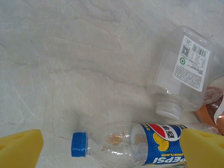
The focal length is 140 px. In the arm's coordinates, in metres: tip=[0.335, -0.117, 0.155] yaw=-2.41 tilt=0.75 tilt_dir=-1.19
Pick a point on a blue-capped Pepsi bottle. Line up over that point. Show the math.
Blue-capped Pepsi bottle: pixel (140, 141)
Where the gripper would land: (85, 125)
Gap right in the picture ≈ 0.063 m
Gap up in the picture ≈ -0.019 m
Picture right, in the arm's axes = (cos(yaw), sin(yaw)) = (cos(-2.41), sin(-2.41)) = (-0.744, -0.668)
Picture up, in the arm's axes = (-sin(yaw), cos(yaw)) = (0.668, -0.744)
Move = gap right × picture right + gap up × picture up = 0.063 × (-0.744, -0.668) + (-0.019) × (0.668, -0.744) = (-0.060, -0.028) m
New position = tip + move = (0.335, -0.117) + (-0.060, -0.028) = (0.275, -0.145) m
Distance to move = √((-0.060)² + (-0.028)²) = 0.066 m
Lined up before moving (within 0.02 m)? 0.066 ≥ 0.02, so no
